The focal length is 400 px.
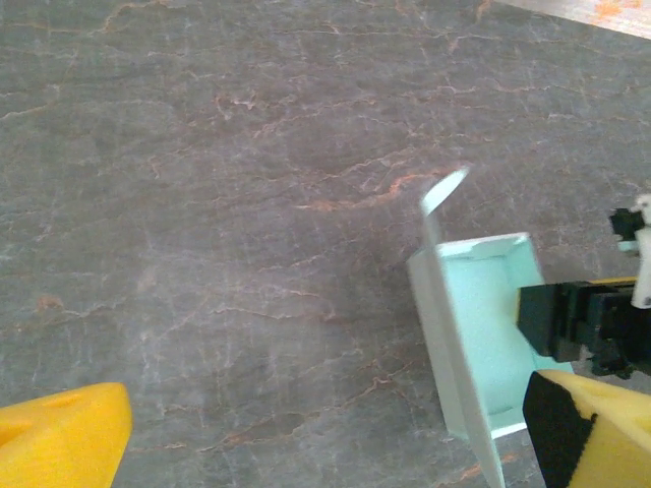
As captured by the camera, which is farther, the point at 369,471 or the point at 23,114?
the point at 23,114

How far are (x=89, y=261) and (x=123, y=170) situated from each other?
86mm

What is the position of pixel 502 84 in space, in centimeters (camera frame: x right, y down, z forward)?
(20.8, -18.3, 45.3)

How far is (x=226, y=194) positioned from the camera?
0.362 meters

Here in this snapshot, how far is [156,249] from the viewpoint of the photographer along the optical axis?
0.338 m

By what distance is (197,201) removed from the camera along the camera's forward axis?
1.166 ft

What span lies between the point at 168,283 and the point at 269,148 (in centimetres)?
15.4

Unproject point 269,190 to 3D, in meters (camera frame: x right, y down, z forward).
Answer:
(-0.048, -0.050, 0.369)

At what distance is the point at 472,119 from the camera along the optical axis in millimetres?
432

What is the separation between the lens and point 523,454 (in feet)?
1.119

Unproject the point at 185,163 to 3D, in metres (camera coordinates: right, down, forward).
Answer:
(-0.123, -0.075, 0.363)

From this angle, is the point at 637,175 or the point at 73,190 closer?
the point at 73,190

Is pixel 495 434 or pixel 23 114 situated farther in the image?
pixel 23 114

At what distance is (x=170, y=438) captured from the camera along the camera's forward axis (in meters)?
0.301

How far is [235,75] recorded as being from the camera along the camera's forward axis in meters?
0.398

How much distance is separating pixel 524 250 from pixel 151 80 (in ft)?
1.279

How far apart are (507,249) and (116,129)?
14.96 inches

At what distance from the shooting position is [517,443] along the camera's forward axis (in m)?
0.343

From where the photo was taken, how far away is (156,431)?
0.985 feet

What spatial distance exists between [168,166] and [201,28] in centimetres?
15.8

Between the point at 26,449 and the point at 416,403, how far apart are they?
321 millimetres

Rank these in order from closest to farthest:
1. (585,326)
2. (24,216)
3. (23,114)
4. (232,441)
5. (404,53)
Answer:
(585,326) < (232,441) < (24,216) < (23,114) < (404,53)

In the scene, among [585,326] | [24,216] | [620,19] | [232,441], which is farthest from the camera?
[620,19]
